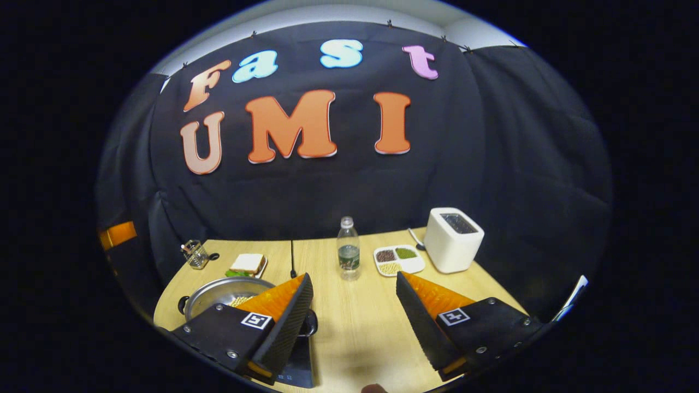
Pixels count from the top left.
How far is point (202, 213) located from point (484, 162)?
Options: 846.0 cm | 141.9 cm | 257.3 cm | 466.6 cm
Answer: 141.9 cm
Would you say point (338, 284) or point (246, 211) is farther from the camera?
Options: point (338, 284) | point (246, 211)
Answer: point (246, 211)
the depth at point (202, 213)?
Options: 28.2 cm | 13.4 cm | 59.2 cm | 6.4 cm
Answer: 59.2 cm
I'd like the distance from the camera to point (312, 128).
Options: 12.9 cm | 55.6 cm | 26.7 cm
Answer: 55.6 cm
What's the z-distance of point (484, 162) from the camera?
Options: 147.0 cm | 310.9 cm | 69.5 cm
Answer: 69.5 cm
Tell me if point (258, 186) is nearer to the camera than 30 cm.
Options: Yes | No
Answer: No
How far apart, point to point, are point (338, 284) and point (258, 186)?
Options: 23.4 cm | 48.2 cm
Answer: 48.2 cm
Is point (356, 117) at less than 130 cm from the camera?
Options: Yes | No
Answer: Yes
